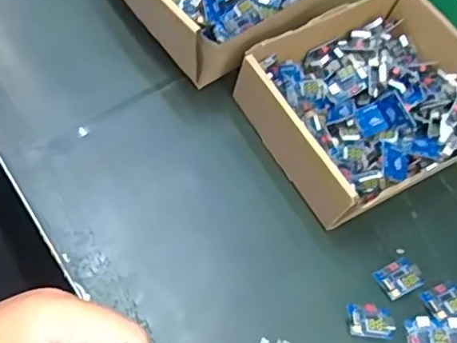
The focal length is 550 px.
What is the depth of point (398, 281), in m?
0.382
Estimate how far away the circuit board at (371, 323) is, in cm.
36.9
